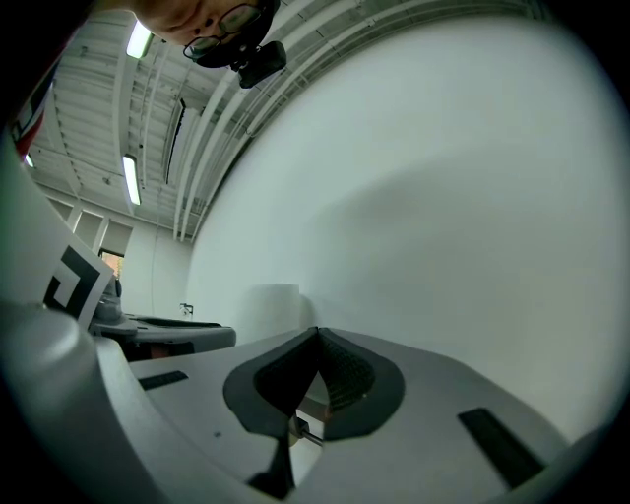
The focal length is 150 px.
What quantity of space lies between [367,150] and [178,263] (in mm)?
4141

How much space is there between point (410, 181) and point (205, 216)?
2.908m

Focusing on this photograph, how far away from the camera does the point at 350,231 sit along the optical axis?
230 millimetres

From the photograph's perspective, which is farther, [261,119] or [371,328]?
[261,119]

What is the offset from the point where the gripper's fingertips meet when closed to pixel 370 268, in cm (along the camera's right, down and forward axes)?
(7.9, -3.2, 8.8)

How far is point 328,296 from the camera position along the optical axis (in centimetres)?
22.5

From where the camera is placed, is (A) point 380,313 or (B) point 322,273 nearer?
(A) point 380,313

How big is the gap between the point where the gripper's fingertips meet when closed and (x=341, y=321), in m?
0.110

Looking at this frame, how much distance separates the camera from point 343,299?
0.681 ft

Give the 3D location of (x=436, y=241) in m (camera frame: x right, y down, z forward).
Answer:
(0.140, -0.013, 0.147)

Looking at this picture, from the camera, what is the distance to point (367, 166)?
0.785ft

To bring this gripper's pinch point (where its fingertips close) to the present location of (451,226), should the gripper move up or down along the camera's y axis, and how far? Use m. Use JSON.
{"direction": "up", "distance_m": 0.083}

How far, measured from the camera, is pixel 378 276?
0.184m

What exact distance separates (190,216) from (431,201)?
333.4cm

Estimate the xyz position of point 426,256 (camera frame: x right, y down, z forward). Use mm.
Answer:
(128, 4, 151)

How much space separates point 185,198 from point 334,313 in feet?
9.433

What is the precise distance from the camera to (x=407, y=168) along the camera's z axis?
18.9cm

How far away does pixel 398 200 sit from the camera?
0.190 meters

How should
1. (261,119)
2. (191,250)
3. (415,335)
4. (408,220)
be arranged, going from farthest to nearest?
(191,250) > (261,119) > (408,220) > (415,335)

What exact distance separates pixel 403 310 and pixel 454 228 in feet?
0.370

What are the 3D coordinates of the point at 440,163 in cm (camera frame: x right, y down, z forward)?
(17.2, -12.5, 15.4)

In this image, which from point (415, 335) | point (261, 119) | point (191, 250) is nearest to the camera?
point (415, 335)

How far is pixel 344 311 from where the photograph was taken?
201 millimetres

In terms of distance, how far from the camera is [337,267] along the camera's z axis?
231 mm

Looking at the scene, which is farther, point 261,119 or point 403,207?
point 261,119

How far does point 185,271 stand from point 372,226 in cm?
404.8

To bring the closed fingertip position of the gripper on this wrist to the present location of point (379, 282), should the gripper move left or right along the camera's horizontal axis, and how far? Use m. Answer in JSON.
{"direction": "right", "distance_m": 0.087}
